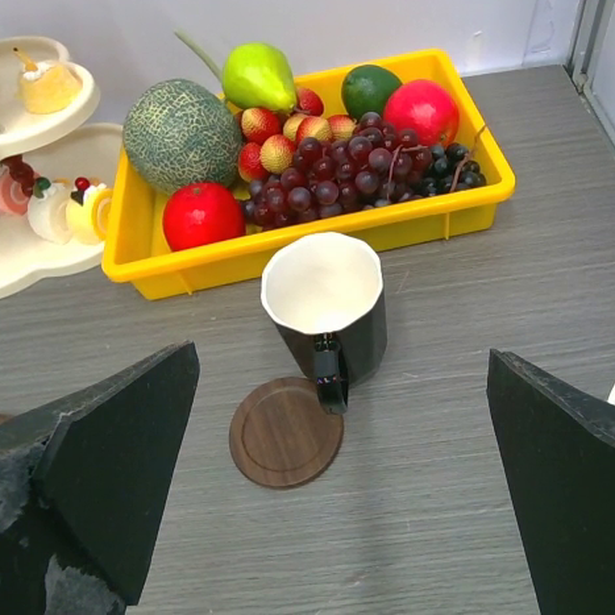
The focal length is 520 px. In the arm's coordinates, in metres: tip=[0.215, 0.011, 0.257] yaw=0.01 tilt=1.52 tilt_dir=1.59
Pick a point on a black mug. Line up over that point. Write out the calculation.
Black mug: pixel (321, 282)
Where the gripper would land: (400, 544)
Gap right in the picture ~ -0.040 m
Gap up in the picture ~ 0.157 m
Picture right, in the arm's axes = (cos(yaw), sin(yaw)) = (cos(0.01), sin(0.01)) = (1.000, 0.010)
Picture up, in the arm's axes = (-sin(yaw), cos(yaw)) = (-0.010, 1.000)
Move = gap right * picture right + gap up * picture up = -0.040 * (1.000, 0.010) + 0.157 * (-0.010, 1.000) = (-0.042, 0.157) m
Target = tip + move = (0.215, 0.011) + (-0.042, 0.157) = (0.173, 0.168) m
Length of the move = sqrt((-0.042)**2 + 0.157**2) = 0.163 m
Already lined up (within 0.02 m)? 0.163 >= 0.02, so no
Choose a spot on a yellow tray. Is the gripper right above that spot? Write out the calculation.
Yellow tray: pixel (131, 253)
Where the gripper would land: (400, 544)
Gap right in the picture ~ -0.238 m
Gap up in the picture ~ 0.250 m
Picture right, in the arm's axes = (cos(yaw), sin(yaw)) = (cos(0.01), sin(0.01)) = (1.000, 0.010)
Picture up, in the arm's axes = (-sin(yaw), cos(yaw)) = (-0.010, 1.000)
Move = gap right * picture right + gap up * picture up = -0.238 * (1.000, 0.010) + 0.250 * (-0.010, 1.000) = (-0.240, 0.248) m
Target = tip + move = (0.215, 0.011) + (-0.240, 0.248) = (-0.025, 0.259) m
Length of the move = sqrt((-0.240)**2 + 0.248**2) = 0.345 m
Lined up (within 0.02 m)? 0.345 >= 0.02, so no
